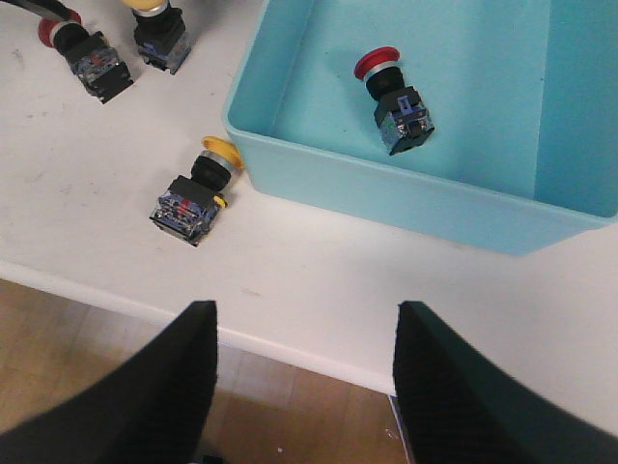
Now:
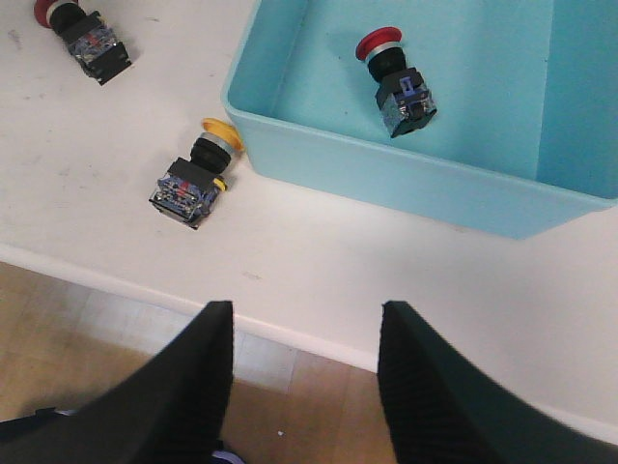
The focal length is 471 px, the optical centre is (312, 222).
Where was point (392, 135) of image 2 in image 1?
[391, 153]
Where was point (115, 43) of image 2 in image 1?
[117, 62]
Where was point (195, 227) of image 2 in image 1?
[195, 244]
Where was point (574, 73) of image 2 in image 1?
[569, 92]
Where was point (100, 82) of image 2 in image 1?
[103, 101]
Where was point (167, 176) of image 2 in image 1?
[168, 194]
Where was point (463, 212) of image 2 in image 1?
[462, 229]
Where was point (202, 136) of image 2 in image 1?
[202, 154]
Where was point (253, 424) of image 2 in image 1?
[252, 442]
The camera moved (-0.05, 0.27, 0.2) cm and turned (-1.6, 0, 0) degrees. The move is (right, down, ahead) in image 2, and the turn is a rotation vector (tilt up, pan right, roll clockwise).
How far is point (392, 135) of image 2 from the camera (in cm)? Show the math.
In image 1: (391, 153)
Lens distortion: small
Without the rotation = (391, 153) rotated by (1.6, 0, 0) degrees = (391, 140)
Parallax in y = 140 - 135 = 5 px, too small to triangulate
Depth by eye ~ 38.7 cm
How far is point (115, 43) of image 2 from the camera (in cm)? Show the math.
In image 1: (117, 62)
Lens distortion: small
Without the rotation = (117, 62) rotated by (1.6, 0, 0) degrees = (115, 47)
Parallax in y = 47 - 43 = 4 px, too small to triangulate
Depth by eye ~ 39.2 cm
